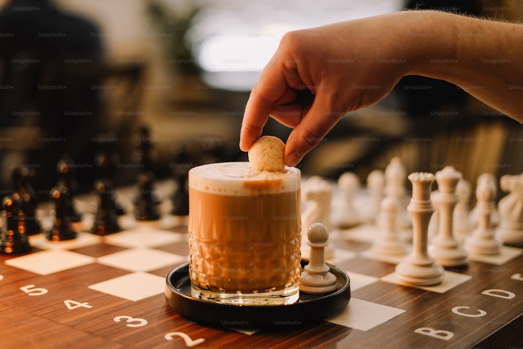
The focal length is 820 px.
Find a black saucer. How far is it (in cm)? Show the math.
Location: (254, 313)
Opposite edges: (167, 302), (344, 306)
Size in the image = sqrt((344 - 167)^2 + (306 - 302)^2) = 177 px
Physical size ≈ 12.8 cm
Depth = focal length * physical size / size in the image = 820 * 12.8 / 177 = 59.3 cm
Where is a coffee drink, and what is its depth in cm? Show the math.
Location: (244, 234)
Opposite edges: (236, 162), (253, 303)
Size in the image = sqrt((253 - 236)^2 + (303 - 162)^2) = 142 px
Physical size ≈ 10.5 cm
Depth = focal length * physical size / size in the image = 820 * 10.5 / 142 = 60.6 cm
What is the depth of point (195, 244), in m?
0.620
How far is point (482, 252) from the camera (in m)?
0.774
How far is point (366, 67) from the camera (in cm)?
62.7
